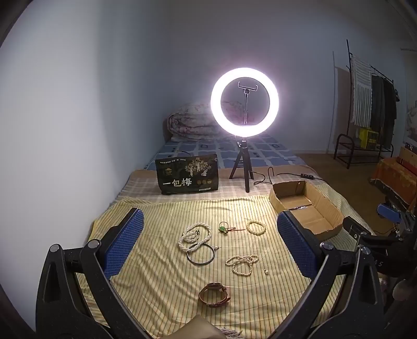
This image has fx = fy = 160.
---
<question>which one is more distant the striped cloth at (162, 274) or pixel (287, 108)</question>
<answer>Pixel (287, 108) lies farther out.</answer>
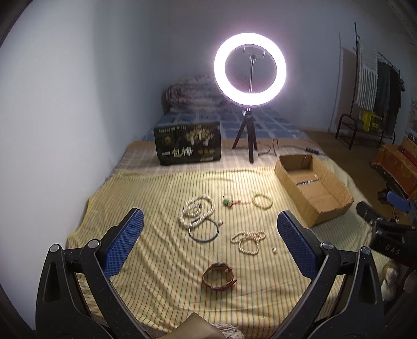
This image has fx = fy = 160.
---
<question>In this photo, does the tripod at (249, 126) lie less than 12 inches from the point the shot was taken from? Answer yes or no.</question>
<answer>No</answer>
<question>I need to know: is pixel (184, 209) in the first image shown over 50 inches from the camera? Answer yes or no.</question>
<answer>No</answer>
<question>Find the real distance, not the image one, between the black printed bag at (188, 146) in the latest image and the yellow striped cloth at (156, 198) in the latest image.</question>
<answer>Roughly 8.9 inches in a straight line.</answer>
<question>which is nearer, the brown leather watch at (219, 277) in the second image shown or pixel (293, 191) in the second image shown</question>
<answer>Going with the brown leather watch at (219, 277) in the second image shown.</answer>
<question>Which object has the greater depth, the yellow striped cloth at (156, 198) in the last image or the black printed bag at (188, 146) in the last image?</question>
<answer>The black printed bag lies farther out.</answer>
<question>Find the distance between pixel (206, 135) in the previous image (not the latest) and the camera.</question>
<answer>Around 53.9 inches.</answer>
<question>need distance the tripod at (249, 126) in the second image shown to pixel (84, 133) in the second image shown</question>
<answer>Best guess: 22.8 inches.</answer>
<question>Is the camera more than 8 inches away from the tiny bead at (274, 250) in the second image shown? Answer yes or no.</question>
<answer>Yes</answer>
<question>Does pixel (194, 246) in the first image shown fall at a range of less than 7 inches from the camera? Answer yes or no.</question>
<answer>No</answer>
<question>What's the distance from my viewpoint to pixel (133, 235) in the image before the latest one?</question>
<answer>About 3.6 inches from the camera.</answer>
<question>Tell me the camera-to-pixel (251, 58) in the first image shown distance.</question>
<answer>Estimated at 59.5 inches.</answer>
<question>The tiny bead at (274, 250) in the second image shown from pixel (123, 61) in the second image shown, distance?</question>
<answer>Best guess: 35.1 inches.</answer>
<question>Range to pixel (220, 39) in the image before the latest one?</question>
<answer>Roughly 55.7 inches.</answer>
